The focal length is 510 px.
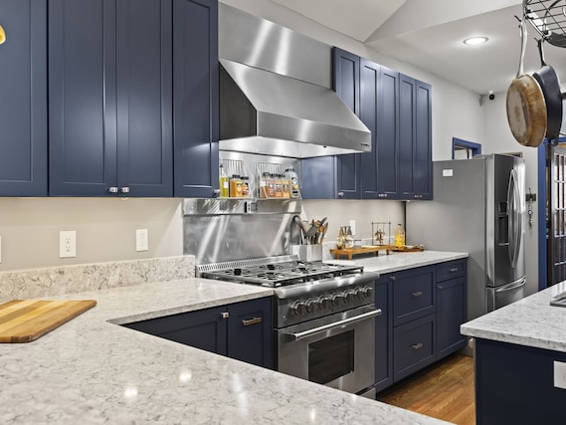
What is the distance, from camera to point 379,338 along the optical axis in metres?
3.49

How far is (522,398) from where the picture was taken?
1.72 m

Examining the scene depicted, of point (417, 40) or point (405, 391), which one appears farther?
point (417, 40)

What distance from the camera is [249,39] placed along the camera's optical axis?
122 inches

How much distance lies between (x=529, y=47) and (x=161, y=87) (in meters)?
3.48

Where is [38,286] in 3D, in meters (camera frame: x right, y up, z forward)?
(-1.12, -0.34, 2.33)

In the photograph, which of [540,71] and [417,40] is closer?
[540,71]

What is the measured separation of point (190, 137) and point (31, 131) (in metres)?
0.81

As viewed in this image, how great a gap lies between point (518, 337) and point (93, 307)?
5.23 ft

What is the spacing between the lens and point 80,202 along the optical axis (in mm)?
2577

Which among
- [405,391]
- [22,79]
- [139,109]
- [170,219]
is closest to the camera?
[22,79]

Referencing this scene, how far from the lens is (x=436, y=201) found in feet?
15.8

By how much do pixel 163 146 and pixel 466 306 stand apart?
321cm

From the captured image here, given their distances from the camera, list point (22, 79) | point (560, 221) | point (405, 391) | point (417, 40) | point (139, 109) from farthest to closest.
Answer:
point (560, 221)
point (417, 40)
point (405, 391)
point (139, 109)
point (22, 79)

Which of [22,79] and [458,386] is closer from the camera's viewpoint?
[22,79]

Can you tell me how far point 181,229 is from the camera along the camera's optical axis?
3046mm

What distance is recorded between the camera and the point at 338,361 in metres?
3.06

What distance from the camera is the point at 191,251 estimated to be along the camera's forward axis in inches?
122

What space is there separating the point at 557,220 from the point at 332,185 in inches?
148

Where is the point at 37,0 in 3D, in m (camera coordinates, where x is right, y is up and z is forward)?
(-1.00, 0.86, 2.08)

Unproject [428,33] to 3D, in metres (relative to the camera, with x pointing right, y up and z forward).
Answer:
(1.20, 1.47, 4.25)

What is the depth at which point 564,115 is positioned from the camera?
110 inches

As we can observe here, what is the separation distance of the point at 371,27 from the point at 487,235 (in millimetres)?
2029
